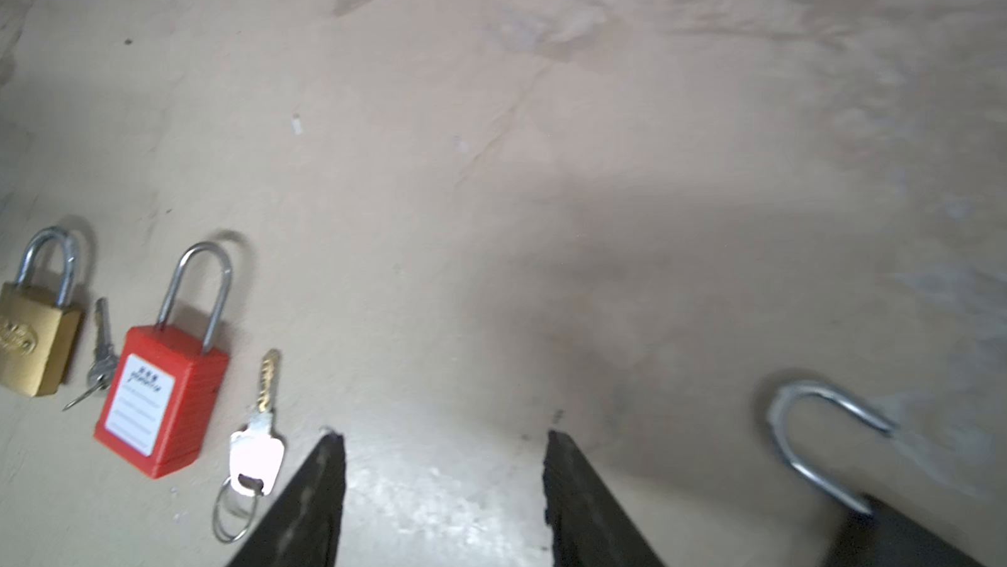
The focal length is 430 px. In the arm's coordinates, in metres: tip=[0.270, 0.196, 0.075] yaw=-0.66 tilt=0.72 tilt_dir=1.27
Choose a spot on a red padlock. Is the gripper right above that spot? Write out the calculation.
Red padlock: at (168, 378)
Going straight down, the gripper lands at: (492, 408)
Error right in the picture ≈ -0.127 m
Error up in the picture ≈ 0.008 m
Picture right, in the arm's axes = (cos(yaw), sin(yaw)) = (cos(-0.66), sin(-0.66)) = (0.790, -0.613)
Picture up, in the arm's axes = (-sin(yaw), cos(yaw)) = (0.613, 0.790)
Move = error right × picture right + error up × picture up = -0.127 × (0.790, -0.613) + 0.008 × (0.613, 0.790) = (-0.095, 0.084) m
New position = tip + move = (0.270, 0.196) + (-0.095, 0.084) = (0.175, 0.280) m
Distance to move = √((-0.095)² + 0.084²) = 0.127 m
Lined up (within 0.02 m)? 0.127 ≥ 0.02, so no
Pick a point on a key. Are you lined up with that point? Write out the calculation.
Key: at (257, 449)
Going straight down, the gripper lands at: (492, 408)
Error right in the picture ≈ -0.099 m
Error up in the picture ≈ -0.020 m
Picture right, in the arm's axes = (cos(yaw), sin(yaw)) = (cos(-0.66), sin(-0.66)) = (0.790, -0.613)
Picture up, in the arm's axes = (-sin(yaw), cos(yaw)) = (0.613, 0.790)
Move = error right × picture right + error up × picture up = -0.099 × (0.790, -0.613) + (-0.020) × (0.613, 0.790) = (-0.090, 0.045) m
New position = tip + move = (0.270, 0.196) + (-0.090, 0.045) = (0.180, 0.241) m
Distance to move = √((-0.090)² + 0.045²) = 0.101 m
Lined up (within 0.02 m)? 0.101 ≥ 0.02, so no
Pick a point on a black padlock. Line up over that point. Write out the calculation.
Black padlock: at (890, 564)
Going straight down, the gripper lands at: (492, 408)
Error right in the picture ≈ 0.105 m
Error up in the picture ≈ -0.029 m
Picture right, in the arm's axes = (cos(yaw), sin(yaw)) = (cos(-0.66), sin(-0.66)) = (0.790, -0.613)
Picture up, in the arm's axes = (-sin(yaw), cos(yaw)) = (0.613, 0.790)
Move = error right × picture right + error up × picture up = 0.105 × (0.790, -0.613) + (-0.029) × (0.613, 0.790) = (0.065, -0.087) m
New position = tip + move = (0.270, 0.196) + (0.065, -0.087) = (0.335, 0.109) m
Distance to move = √(0.065² + (-0.087)²) = 0.109 m
Lined up before the move (within 0.02 m)? 0.109 ≥ 0.02, so no
